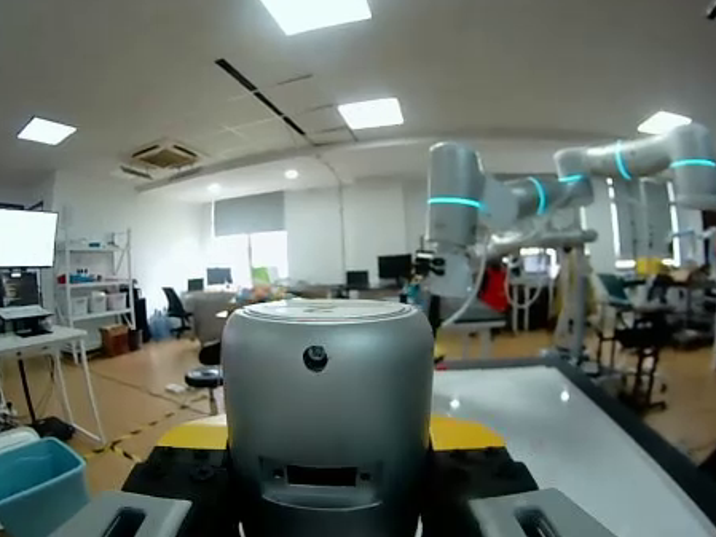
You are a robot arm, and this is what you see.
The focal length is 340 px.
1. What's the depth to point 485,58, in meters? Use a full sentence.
Relative to the camera, point 485,58 sits at a depth of 2.196 m.
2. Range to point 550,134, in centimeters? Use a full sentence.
Point 550,134 lies at roughly 352.8 cm from the camera.
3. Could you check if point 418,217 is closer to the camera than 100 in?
no
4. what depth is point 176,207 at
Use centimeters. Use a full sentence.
Point 176,207 sits 525.2 cm from the camera.
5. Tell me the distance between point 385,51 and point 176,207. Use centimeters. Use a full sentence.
The segment joining point 385,51 and point 176,207 has a length of 461.4 cm.
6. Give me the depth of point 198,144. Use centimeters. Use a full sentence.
From where the picture was taken, point 198,144 is about 358.3 cm away.
